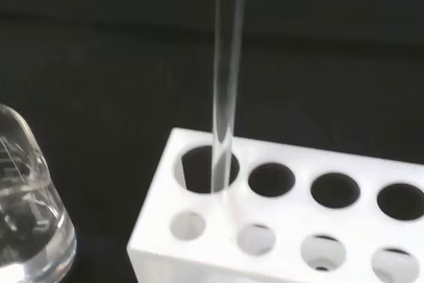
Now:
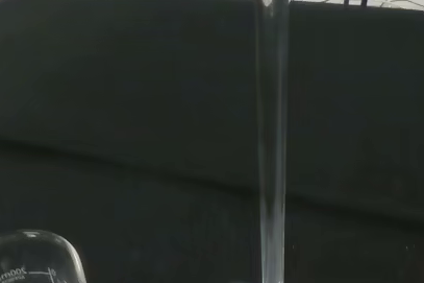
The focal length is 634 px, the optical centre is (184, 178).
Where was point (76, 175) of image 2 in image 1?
[5, 36]
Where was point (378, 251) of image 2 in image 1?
[305, 74]
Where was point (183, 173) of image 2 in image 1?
[113, 21]
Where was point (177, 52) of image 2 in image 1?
out of view
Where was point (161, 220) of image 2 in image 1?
[99, 72]
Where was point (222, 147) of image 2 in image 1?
out of view
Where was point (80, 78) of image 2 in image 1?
out of view
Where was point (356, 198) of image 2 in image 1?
[282, 26]
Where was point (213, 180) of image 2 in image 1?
[143, 24]
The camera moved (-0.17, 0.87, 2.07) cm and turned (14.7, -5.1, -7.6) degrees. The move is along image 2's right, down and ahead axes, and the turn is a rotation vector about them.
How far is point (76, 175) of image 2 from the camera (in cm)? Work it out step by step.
In image 1: (5, 36)
Lens distortion: small
With the camera's turn undone = (5, 36) rotated by (-14.7, 5.1, 7.6) degrees = (77, 184)
Shift in y = 184 − 175 = 9 px, too small to triangulate
Depth ≈ 50.0 cm
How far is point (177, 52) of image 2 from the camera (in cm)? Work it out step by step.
In image 1: out of view, so can't triangulate
Depth ≈ 64.8 cm
